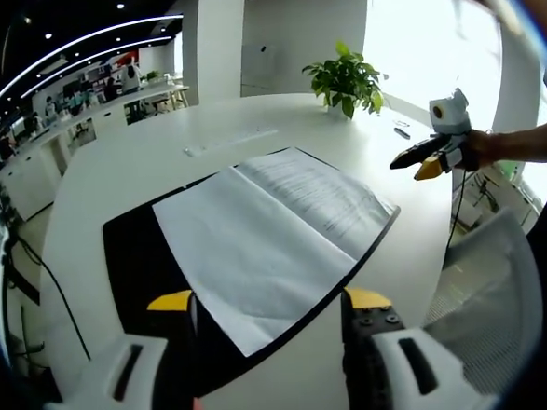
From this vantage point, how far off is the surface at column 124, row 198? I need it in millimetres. 320
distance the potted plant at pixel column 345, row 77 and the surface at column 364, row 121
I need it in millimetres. 272
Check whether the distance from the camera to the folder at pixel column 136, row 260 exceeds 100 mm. Yes
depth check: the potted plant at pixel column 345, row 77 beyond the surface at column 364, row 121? No
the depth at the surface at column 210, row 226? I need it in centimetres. 28.3
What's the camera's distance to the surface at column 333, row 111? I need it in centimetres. 85.0
